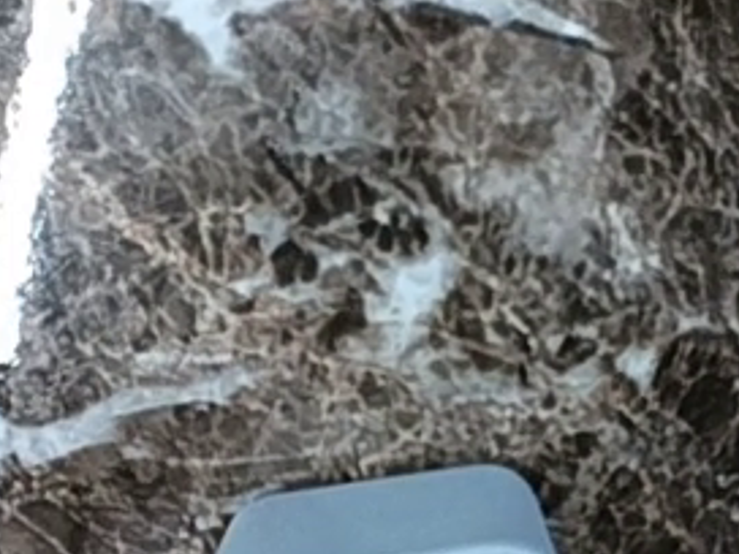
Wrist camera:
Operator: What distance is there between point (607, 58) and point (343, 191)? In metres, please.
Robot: 0.036 m.
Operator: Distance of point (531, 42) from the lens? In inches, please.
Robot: 4.3 in.
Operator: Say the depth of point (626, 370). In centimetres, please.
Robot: 11.7 cm.
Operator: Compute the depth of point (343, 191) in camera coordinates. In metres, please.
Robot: 0.114 m.
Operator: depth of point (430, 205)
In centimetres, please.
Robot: 11.3 cm.
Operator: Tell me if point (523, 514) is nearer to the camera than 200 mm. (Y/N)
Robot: Y.
